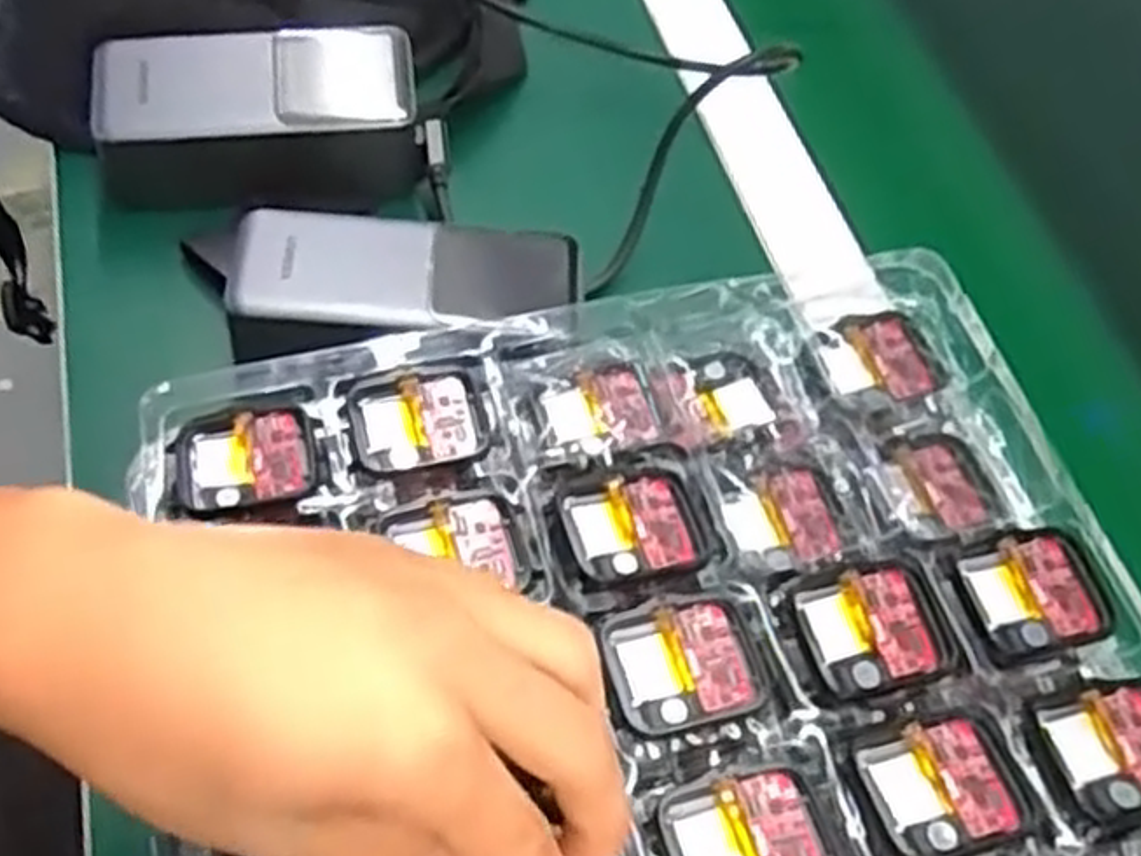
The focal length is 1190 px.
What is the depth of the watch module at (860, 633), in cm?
34.3
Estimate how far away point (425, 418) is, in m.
0.379
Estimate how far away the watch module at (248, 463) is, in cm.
37.7
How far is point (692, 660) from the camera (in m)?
0.336
